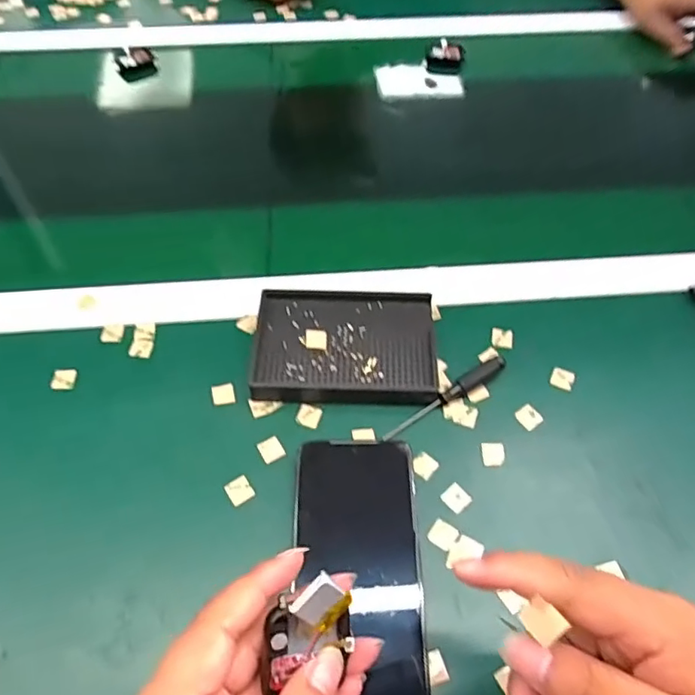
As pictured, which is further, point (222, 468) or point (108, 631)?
point (222, 468)

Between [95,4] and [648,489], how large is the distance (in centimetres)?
89.0

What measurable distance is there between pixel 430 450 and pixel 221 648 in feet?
0.711

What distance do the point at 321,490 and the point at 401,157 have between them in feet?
3.389

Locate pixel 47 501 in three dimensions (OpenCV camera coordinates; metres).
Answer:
(-0.200, 0.103, 0.372)

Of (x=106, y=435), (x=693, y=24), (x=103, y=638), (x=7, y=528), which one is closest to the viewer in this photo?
(x=103, y=638)

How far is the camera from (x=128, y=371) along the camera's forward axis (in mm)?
432

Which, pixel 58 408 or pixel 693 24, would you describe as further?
pixel 693 24

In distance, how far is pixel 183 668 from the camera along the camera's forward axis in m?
0.203

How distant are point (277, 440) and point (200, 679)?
0.664 ft

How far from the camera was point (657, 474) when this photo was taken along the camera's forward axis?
388 millimetres

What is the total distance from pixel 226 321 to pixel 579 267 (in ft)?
1.012

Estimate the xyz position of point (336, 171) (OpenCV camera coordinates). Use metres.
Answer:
(-0.025, -0.405, 1.287)

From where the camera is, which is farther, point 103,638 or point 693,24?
point 693,24

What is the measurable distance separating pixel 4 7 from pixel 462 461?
2.803 ft

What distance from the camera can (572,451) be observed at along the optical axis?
402 millimetres

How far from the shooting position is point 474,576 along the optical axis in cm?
23.1

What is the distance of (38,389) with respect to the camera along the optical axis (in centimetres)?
42.0

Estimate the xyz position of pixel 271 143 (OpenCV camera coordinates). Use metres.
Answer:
(-0.171, -0.456, 1.247)

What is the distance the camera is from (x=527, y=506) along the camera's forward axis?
1.247 ft

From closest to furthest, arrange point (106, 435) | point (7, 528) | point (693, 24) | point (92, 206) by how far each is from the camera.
1. point (7, 528)
2. point (106, 435)
3. point (693, 24)
4. point (92, 206)

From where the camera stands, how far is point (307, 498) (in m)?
0.364

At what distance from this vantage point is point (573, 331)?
449 millimetres
